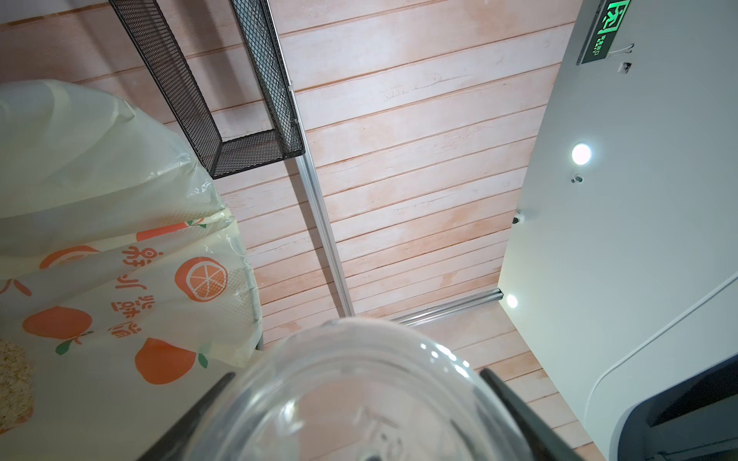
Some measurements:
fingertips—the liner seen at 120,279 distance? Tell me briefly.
11.6 inches.

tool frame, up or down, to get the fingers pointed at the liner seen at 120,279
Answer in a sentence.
Move the gripper down.

